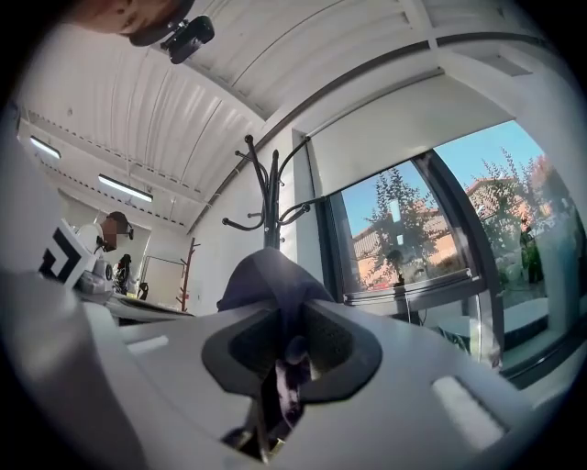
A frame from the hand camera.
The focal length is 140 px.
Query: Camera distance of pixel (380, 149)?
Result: 27.3 inches
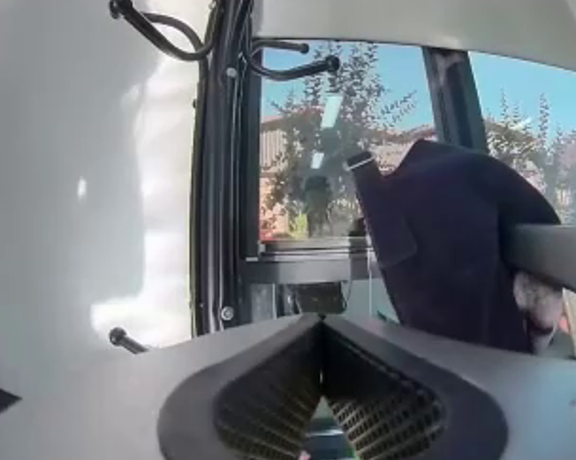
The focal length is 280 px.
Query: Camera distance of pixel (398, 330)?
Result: 3.8 inches
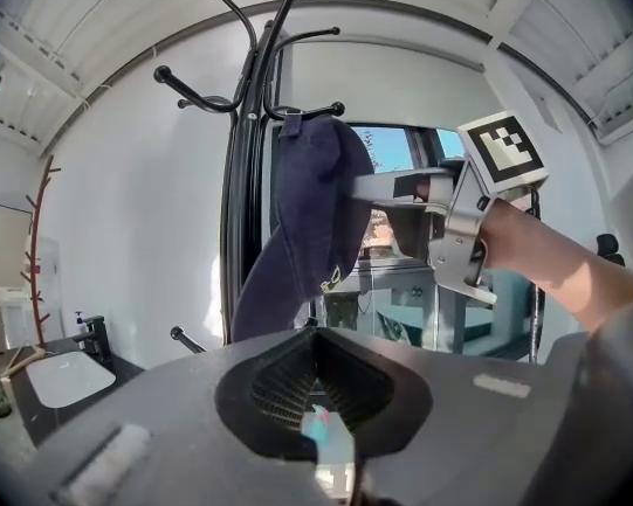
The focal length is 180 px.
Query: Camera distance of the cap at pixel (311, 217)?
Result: 5.5 inches
